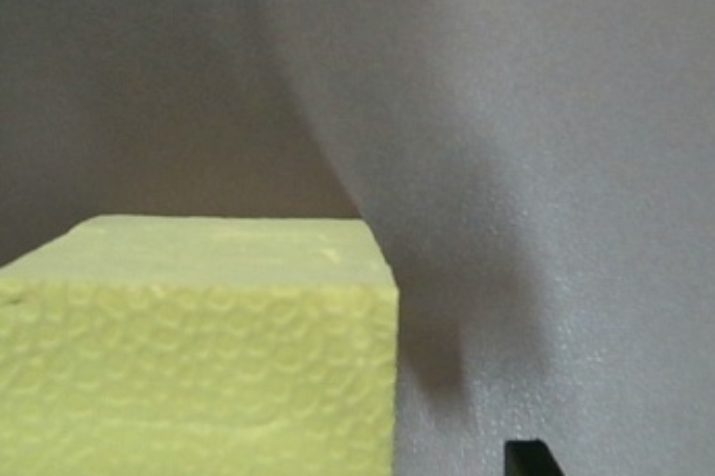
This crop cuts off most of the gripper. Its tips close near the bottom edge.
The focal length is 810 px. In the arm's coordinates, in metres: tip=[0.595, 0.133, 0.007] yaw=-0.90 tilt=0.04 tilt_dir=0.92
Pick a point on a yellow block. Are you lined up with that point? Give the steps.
Yellow block: at (190, 439)
Spot straight below the gripper: (269, 454)
Gap right in the image ~ -0.007 m
Gap up in the image ~ 0.028 m
Image right, in the arm's axes = (cos(yaw), sin(yaw)) = (cos(-0.90), sin(-0.90)) = (0.622, -0.783)
Image up, in the arm's axes = (-sin(yaw), cos(yaw)) = (0.783, 0.622)
Move = gap right * image right + gap up * image up = -0.007 * (0.622, -0.783) + 0.028 * (0.783, 0.622) = (0.018, 0.023) m
Target = tip + move = (0.595, 0.133) + (0.018, 0.023) = (0.613, 0.156) m
Distance to move = sqrt(0.018**2 + 0.023**2) = 0.029 m
Lined up (within 0.02 m)? 0.029 >= 0.02, so no
